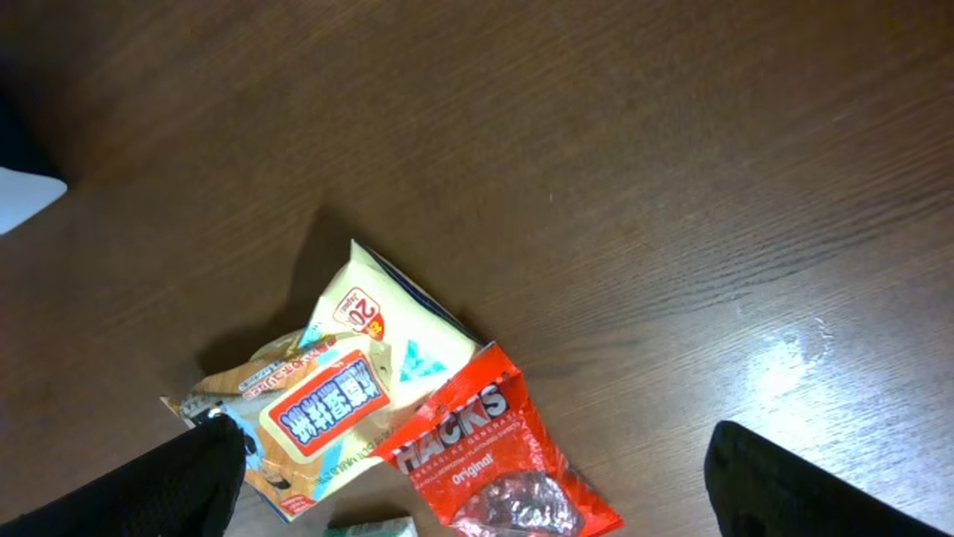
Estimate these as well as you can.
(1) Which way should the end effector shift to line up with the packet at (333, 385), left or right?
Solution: left
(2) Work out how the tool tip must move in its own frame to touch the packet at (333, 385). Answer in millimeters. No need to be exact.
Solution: 93 mm left, 132 mm down and 184 mm forward
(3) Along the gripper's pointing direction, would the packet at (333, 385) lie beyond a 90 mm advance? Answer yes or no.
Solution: yes
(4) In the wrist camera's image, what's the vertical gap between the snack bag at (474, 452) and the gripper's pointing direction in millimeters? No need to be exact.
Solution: 168 mm down
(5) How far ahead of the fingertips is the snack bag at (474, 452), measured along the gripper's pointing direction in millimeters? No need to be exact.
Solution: 163 mm
